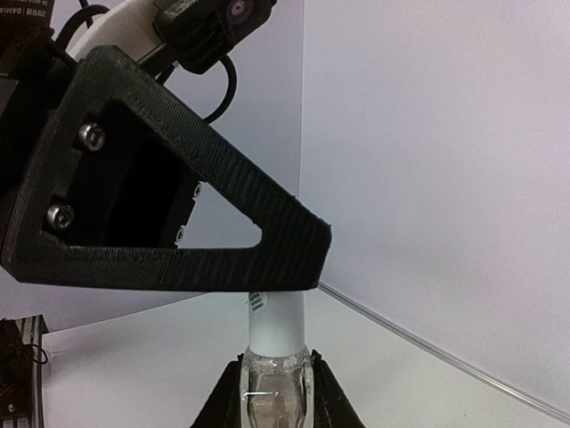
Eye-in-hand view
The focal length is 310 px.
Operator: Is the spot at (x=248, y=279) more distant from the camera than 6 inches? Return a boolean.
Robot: False
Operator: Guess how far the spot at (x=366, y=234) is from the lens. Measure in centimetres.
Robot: I'd say 72.0 centimetres.
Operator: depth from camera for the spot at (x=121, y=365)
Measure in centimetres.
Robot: Maybe 49.3 centimetres.
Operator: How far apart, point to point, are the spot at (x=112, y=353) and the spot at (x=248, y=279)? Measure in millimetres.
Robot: Just about 622 millimetres.
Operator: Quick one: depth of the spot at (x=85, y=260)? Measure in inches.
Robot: The depth is 2.4 inches.
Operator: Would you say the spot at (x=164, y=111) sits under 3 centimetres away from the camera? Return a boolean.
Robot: False
